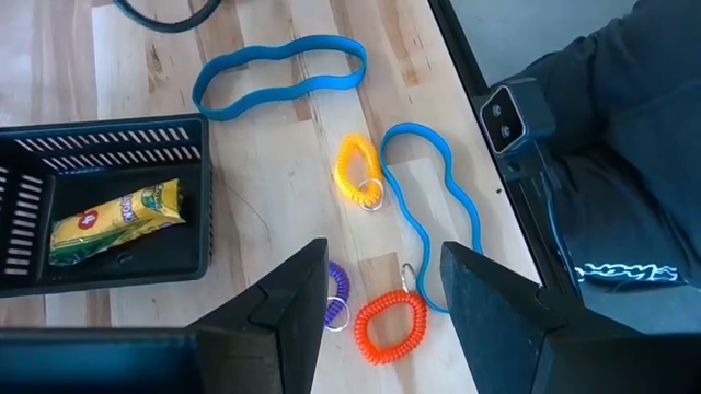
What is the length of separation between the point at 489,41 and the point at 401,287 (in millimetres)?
1364

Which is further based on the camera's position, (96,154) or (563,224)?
(563,224)

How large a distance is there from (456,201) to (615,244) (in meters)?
0.33

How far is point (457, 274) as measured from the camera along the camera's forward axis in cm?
9.2

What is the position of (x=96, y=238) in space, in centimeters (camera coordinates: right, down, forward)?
(-17.8, 2.7, 24.4)

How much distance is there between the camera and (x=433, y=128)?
306mm

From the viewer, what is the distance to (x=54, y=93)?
0.996 ft

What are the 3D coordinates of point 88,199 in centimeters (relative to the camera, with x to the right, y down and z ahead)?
(-20.7, 0.0, 27.5)

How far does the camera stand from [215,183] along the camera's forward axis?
11.21 inches

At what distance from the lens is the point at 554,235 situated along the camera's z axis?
0.899ft

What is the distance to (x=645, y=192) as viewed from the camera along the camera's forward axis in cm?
45.7

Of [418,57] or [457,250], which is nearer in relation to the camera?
[457,250]

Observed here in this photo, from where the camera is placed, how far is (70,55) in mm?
315

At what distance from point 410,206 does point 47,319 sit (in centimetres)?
27.8

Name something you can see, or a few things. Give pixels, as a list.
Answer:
- yellow ring [358, 173]
- orange coil ring [391, 326]
- purple ring [338, 287]

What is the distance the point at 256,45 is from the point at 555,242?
307 mm

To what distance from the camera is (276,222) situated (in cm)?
27.7
